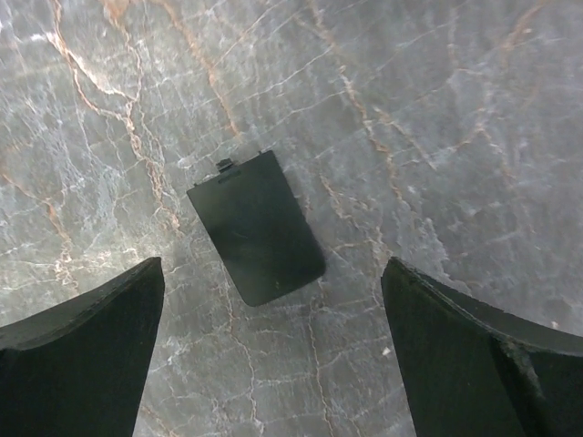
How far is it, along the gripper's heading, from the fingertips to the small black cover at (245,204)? It's 0.9 inches.
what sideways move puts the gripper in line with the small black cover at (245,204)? Maybe 0.4 inches to the left.
